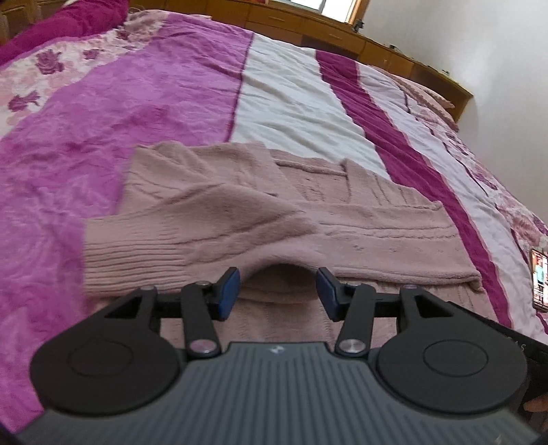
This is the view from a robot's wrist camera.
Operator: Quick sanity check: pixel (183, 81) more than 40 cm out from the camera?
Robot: yes
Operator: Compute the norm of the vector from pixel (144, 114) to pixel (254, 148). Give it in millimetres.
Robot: 193 mm
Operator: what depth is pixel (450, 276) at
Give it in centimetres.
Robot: 26.4 cm
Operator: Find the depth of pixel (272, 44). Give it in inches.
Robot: 36.3 in
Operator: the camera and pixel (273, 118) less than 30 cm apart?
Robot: no
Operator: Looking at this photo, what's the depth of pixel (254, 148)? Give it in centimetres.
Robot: 35.0 cm
